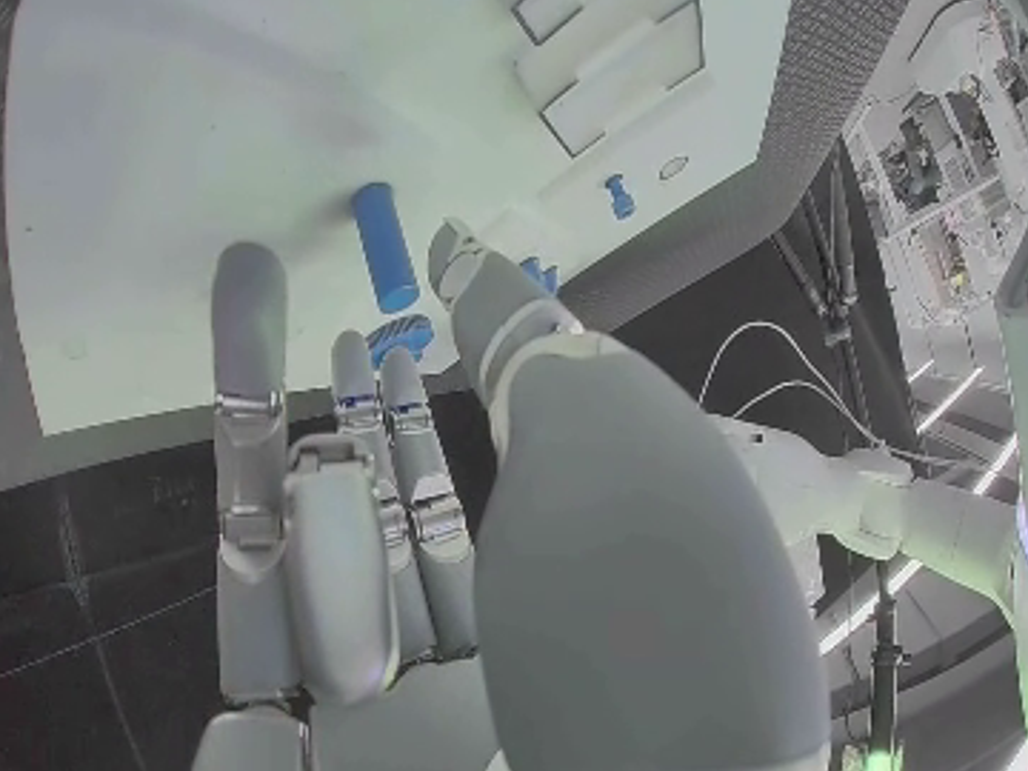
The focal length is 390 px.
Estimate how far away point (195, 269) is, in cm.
12.5
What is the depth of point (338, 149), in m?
0.119
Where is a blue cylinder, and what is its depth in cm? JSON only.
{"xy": [381, 241], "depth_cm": 12.8}
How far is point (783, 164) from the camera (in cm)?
30.0
